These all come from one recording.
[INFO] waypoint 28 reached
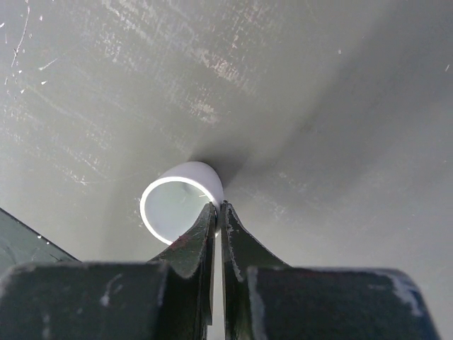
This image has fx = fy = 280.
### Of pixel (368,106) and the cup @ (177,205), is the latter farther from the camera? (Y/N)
Y

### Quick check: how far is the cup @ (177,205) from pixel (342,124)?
About 4.1in

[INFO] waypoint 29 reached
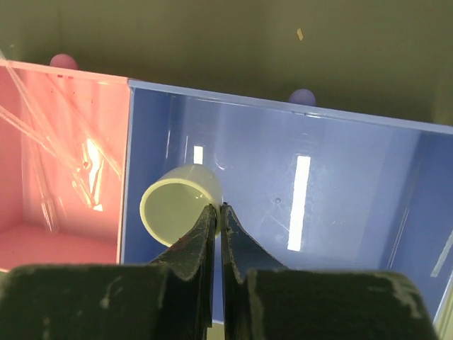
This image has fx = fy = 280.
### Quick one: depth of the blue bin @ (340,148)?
About 9.2in

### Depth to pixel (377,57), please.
About 8.5in

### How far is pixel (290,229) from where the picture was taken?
About 10.1in

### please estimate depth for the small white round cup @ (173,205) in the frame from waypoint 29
About 6.6in

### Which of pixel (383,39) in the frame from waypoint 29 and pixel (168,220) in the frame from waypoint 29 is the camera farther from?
Pixel (383,39) in the frame from waypoint 29

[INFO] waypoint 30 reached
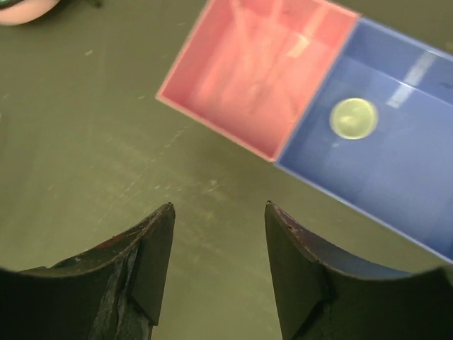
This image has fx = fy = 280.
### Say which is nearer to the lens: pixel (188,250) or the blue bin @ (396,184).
The blue bin @ (396,184)

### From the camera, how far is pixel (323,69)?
About 13.5in

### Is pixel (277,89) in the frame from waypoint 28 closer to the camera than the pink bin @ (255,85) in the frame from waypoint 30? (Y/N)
Y

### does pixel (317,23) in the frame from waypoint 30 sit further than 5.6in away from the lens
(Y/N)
Y

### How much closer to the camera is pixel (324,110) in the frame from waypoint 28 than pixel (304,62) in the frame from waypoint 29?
3.2in

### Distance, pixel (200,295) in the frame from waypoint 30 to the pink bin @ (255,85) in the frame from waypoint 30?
About 11.3in

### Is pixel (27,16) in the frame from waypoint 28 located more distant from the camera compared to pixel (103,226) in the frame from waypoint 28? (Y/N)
N

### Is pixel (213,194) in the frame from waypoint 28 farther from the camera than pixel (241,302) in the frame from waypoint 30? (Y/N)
N

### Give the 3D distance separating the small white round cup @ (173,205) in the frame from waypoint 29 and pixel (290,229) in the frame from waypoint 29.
About 5.2in

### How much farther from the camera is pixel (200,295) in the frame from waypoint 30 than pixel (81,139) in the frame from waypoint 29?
4.2in

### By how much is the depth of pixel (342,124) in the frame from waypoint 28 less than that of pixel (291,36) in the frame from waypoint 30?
8.2in

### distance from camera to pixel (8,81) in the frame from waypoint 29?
About 9.6in

